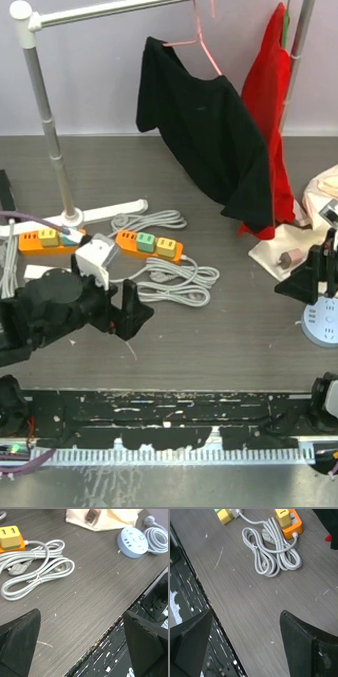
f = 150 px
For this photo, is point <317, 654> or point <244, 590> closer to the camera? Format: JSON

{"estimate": "point <317, 654>"}

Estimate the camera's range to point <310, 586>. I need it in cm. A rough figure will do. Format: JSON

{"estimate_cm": 36}

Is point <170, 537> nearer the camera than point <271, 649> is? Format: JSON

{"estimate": false}

